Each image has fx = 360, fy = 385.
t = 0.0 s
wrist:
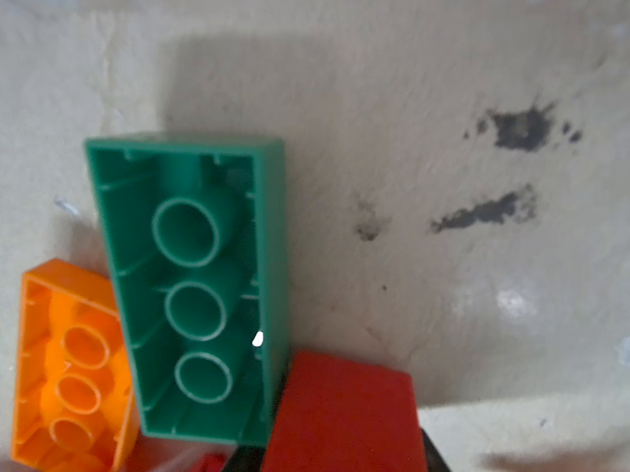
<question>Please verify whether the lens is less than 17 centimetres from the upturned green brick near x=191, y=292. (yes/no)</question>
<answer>yes</answer>
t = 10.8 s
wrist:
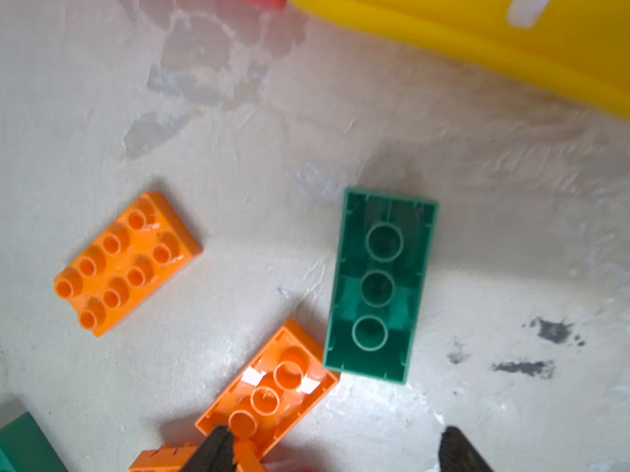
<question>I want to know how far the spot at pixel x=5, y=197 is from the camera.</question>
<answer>It's roughly 17.9 centimetres from the lens.</answer>
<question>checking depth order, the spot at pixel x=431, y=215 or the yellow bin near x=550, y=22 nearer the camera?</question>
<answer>The yellow bin near x=550, y=22 is nearer.</answer>
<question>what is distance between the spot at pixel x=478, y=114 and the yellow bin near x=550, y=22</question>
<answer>They're about 4.3 centimetres apart.</answer>
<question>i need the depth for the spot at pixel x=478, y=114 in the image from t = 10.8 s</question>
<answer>Close to 13.1 centimetres.</answer>
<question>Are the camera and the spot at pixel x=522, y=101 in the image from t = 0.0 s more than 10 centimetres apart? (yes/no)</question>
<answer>no</answer>
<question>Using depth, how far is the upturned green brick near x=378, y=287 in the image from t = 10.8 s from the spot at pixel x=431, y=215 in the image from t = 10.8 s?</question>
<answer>approx 3.0 centimetres</answer>
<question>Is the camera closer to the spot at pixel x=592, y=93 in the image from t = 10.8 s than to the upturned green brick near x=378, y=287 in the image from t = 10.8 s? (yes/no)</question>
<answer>yes</answer>
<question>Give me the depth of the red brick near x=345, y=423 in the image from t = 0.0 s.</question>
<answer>Around 7.6 centimetres.</answer>
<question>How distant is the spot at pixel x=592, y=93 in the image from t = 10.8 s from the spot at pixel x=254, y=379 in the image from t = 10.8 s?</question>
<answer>Close to 15.3 centimetres.</answer>
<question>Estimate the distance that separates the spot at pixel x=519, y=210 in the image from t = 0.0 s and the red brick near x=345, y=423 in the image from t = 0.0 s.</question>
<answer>About 6.0 centimetres, straight-line.</answer>
